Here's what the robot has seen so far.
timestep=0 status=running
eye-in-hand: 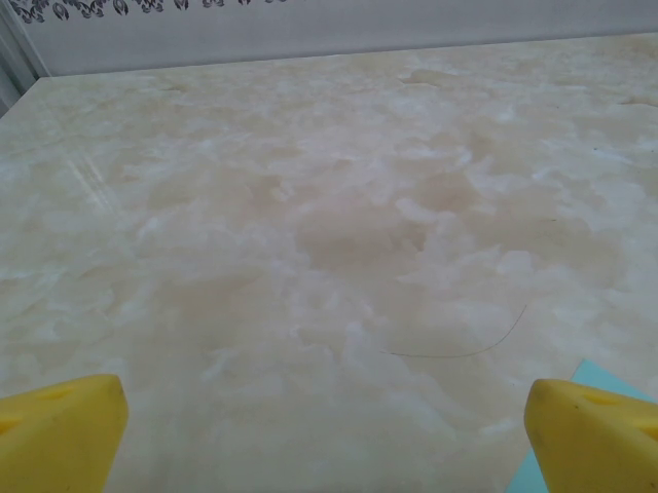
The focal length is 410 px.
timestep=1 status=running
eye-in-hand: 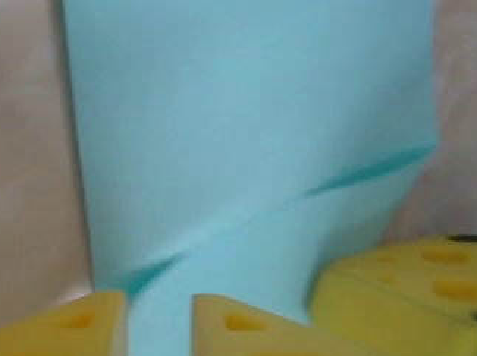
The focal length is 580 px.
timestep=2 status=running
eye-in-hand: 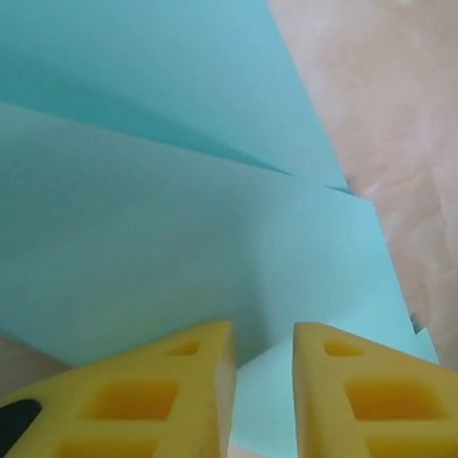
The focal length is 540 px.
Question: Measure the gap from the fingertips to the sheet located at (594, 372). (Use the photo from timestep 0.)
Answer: 13.5cm

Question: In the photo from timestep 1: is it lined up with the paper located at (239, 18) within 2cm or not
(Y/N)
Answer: N

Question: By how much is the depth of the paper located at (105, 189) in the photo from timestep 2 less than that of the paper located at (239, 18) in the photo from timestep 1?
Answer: 2.9cm

